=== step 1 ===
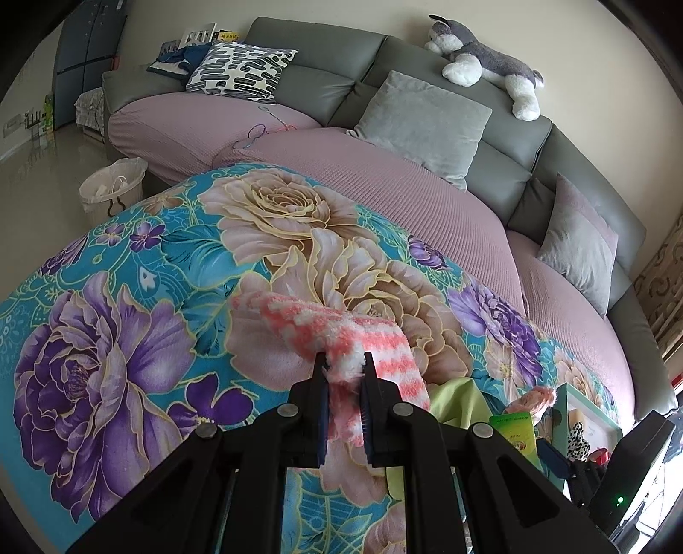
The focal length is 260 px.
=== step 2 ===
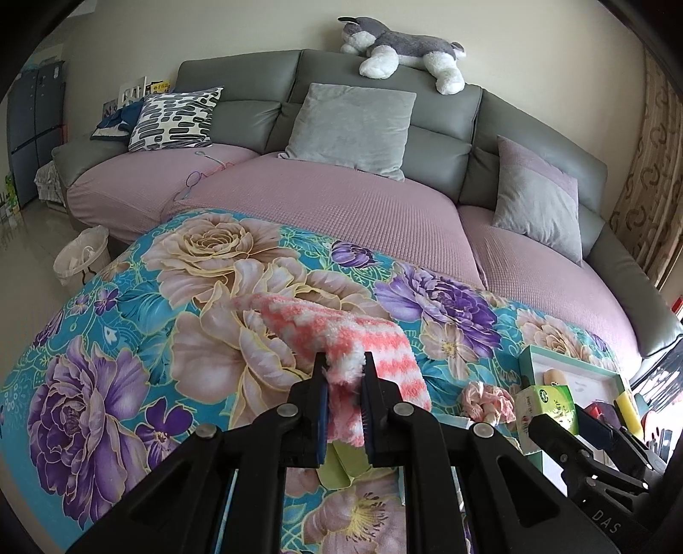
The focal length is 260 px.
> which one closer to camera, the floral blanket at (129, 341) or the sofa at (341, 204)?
The floral blanket.
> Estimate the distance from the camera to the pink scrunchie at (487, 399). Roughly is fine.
228 millimetres.
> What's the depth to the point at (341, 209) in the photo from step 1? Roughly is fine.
382 millimetres.
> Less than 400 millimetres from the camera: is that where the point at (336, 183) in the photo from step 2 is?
Nope.
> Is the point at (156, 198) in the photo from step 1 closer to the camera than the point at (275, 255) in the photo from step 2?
Yep.
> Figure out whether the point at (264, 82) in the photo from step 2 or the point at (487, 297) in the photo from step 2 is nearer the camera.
The point at (487, 297) in the photo from step 2.
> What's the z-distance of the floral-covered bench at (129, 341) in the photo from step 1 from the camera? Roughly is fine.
160 millimetres.
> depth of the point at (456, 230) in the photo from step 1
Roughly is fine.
487 millimetres.
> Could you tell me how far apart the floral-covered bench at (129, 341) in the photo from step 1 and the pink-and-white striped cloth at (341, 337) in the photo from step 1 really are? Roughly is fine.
179 millimetres.
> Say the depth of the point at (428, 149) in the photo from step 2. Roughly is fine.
802 millimetres.
